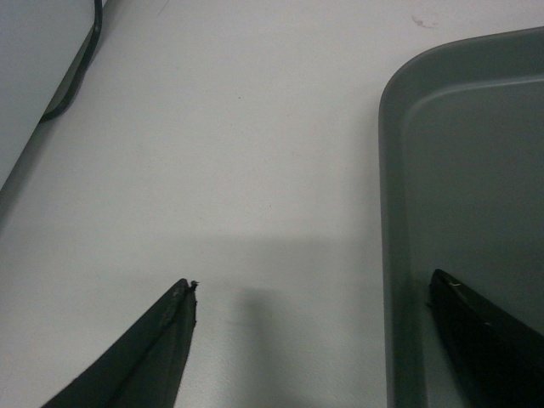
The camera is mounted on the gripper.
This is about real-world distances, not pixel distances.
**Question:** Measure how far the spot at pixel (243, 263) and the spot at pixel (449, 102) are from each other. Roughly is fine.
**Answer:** About 4 inches.

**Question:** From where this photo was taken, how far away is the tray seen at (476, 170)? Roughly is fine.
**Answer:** About 5 inches.

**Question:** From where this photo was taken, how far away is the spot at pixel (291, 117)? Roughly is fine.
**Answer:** About 6 inches.

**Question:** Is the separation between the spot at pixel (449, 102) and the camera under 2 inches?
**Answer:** No.

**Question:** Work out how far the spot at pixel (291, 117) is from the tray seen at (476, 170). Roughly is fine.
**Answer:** About 3 inches.

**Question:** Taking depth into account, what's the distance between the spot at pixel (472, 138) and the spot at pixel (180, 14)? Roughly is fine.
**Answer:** About 8 inches.

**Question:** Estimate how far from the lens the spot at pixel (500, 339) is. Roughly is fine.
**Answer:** About 3 inches.

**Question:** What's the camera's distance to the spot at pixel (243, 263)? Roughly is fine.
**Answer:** About 5 inches.

